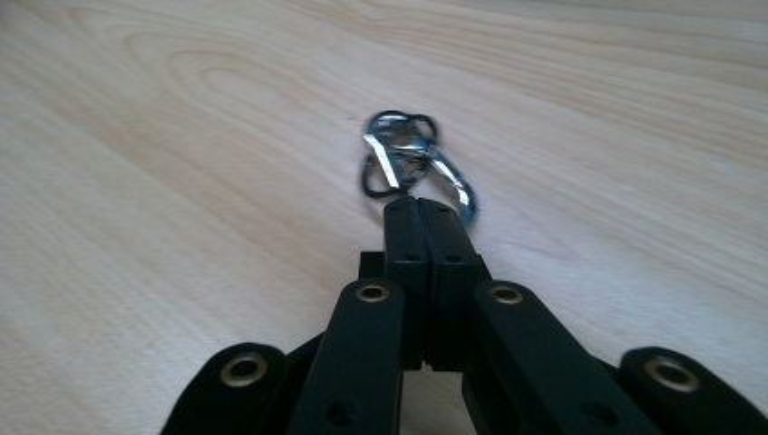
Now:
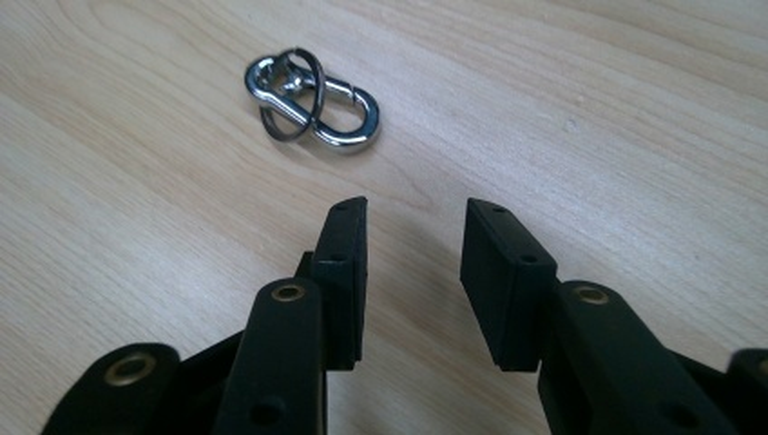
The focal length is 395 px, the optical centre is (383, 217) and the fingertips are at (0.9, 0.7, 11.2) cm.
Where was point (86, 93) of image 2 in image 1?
[187, 146]
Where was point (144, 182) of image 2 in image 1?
[239, 230]
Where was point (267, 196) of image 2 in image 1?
[374, 246]
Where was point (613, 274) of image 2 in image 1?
out of view
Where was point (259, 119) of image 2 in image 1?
[362, 169]
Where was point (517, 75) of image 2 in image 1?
[641, 118]
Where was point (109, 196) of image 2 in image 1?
[201, 246]
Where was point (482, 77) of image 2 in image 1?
[602, 121]
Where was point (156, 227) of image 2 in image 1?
[249, 278]
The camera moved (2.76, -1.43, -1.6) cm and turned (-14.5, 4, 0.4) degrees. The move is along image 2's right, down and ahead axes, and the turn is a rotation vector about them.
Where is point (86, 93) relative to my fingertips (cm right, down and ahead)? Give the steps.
Match in image 1: (187, 146)
Lens distortion: small
Corrected for the turn = (187, 146) rotated by (14.5, -4, -0.4) degrees = (132, 32)
Parallax in y = 32 − 93 = -61 px
Pixels from centre = 32 − 217 = -185 px
Depth = (focal length × move down − pixels from centre × move ahead) / parallax = (395 × (-1.43) − (-185) × (-1.6)) / (-61) = (-564.85 − 296) / (-61) = -860.85 / (-61) = 14.1 cm
Right of the camera = (x − centre x) × depth / focal length = (86 − 383) × 14.1 / 395 = -10.6 cm
Down from the camera = (y − centre y) × depth / focal length = (93 − 217) × 14.1 / 395 = -4.4 cm
Offset = (right, down, depth) − fingertips = (-10.6, -4.4, 14.1) − (0.9, 0.7, 11.2) = (-11.5, -5.1, 2.9) cm
Between the fingers? no
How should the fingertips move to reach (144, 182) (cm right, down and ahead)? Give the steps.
Match in image 1: (239, 230)
Lens distortion: small
Corrected for the turn = (239, 230) rotated by (14.5, -4, -0.4) degrees = (203, 129)
Parallax in x = 203 − 144 = 59 px
Pixels from centre = 203 − 383 = -180 px
Depth = (focal length × move right − pixels from centre × move ahead) / parallax = (395 × 2.76 − (-180) × (-1.6)) / 59 = (1090.2 − 288) / 59 = 802.2 / 59 = 13.6 cm
Right of the camera = (x − centre x) × depth / focal length = (144 − 383) × 13.6 / 395 = -8.2 cm
Down from the camera = (y − centre y) × depth / focal length = (182 − 217) × 13.6 / 395 = -1.2 cm
Offset = (right, down, depth) − fingertips = (-8.2, -1.2, 13.6) − (0.9, 0.7, 11.2) = (-9.1, -1.9, 2.4) cm
Between the fingers? no
